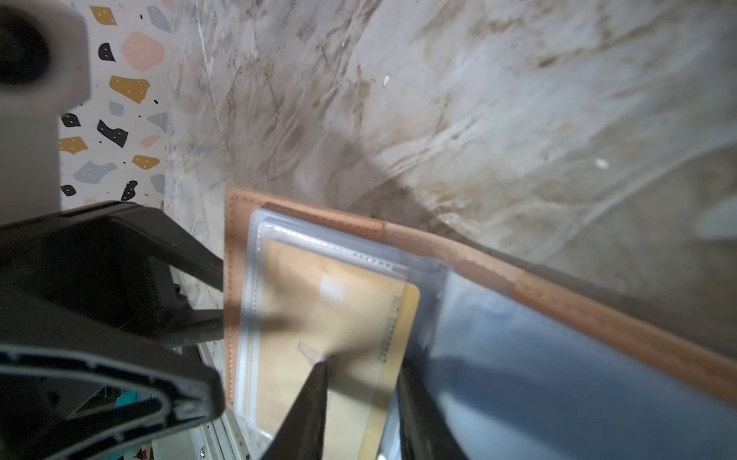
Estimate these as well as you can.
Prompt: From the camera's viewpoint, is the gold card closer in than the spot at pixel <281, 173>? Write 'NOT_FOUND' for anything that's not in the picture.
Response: yes

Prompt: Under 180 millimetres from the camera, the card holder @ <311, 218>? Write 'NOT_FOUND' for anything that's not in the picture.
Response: yes

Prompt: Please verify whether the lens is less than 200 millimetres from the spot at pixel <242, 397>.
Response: yes

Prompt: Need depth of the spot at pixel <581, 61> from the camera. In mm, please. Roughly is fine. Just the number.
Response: 62

